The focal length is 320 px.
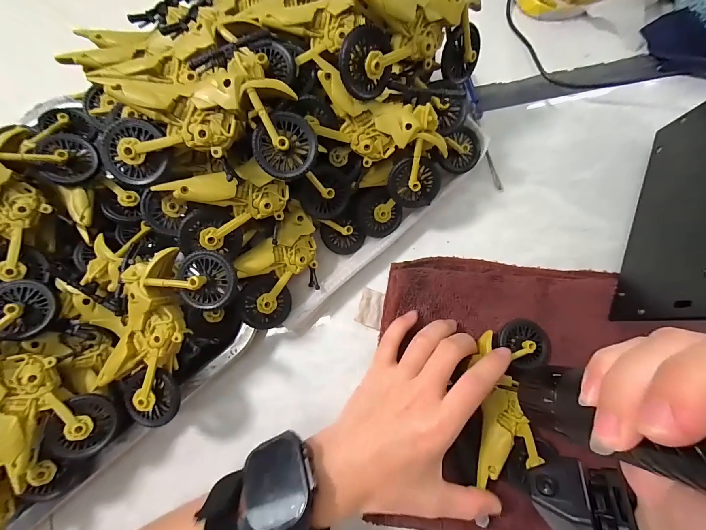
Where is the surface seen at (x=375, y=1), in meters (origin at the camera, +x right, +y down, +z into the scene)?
(0.012, -0.141, 0.171)

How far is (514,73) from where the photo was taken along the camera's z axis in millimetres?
303

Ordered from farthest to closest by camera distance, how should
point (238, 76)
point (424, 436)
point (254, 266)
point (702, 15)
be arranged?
point (702, 15) > point (254, 266) > point (424, 436) > point (238, 76)

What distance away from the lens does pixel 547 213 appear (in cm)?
27.9

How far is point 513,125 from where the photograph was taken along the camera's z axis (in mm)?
293

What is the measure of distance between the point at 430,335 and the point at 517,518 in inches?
5.87

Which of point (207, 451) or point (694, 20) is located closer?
point (207, 451)

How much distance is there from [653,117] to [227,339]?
422 mm

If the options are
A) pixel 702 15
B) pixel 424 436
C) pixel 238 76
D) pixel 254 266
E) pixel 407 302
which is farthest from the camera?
pixel 702 15

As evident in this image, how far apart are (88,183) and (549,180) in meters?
0.375

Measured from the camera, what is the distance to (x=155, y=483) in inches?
9.33

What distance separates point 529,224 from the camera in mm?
276

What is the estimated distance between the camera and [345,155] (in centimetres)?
23.5

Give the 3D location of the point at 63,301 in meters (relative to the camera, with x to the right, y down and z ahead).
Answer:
(-0.193, 0.024, 0.213)

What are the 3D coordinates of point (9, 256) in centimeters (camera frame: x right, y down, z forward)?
(-22.2, -0.6, 20.7)

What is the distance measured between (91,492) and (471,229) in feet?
1.178

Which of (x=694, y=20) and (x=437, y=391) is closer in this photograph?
(x=437, y=391)

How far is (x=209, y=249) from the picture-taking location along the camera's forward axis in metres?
0.203

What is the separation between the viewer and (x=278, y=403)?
0.251 metres

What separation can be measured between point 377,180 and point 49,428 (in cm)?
27.0

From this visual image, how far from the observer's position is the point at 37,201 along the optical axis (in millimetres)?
217

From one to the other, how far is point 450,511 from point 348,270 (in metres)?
0.174

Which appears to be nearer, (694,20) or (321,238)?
(321,238)
